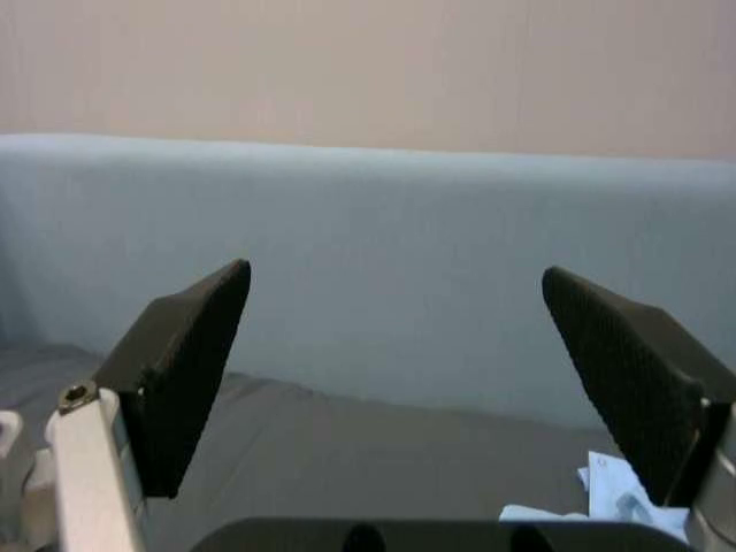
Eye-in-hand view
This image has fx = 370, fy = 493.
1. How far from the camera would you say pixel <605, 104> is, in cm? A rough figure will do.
Approximately 73 cm.
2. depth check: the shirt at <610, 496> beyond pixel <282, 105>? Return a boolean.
false
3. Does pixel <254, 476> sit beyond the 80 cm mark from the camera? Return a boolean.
false
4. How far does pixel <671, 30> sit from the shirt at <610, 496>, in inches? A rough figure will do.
roughly 25 in
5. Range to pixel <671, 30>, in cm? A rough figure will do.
Roughly 69 cm from the viewpoint.
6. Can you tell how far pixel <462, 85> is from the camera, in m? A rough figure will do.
The depth is 0.76 m.
